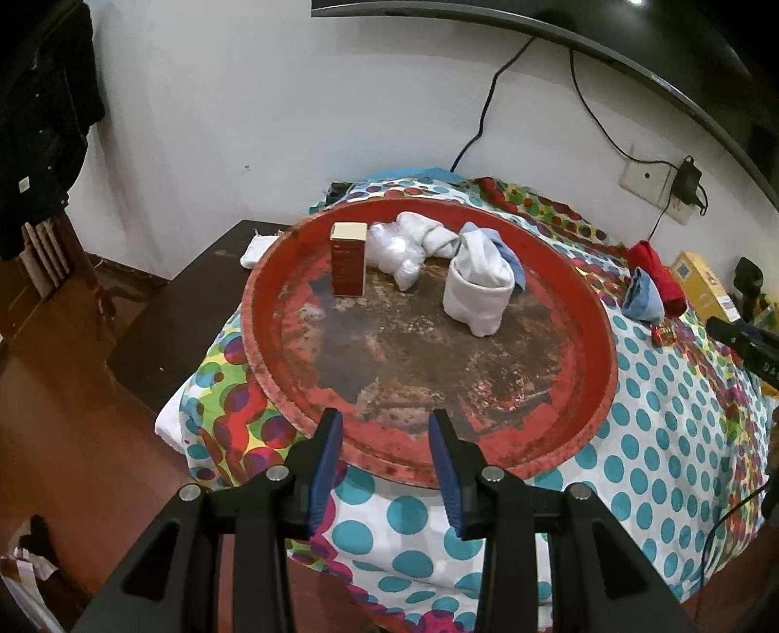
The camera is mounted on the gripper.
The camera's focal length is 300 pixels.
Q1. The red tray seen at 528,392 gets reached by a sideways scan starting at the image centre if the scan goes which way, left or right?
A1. right

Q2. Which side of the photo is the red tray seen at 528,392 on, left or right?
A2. right

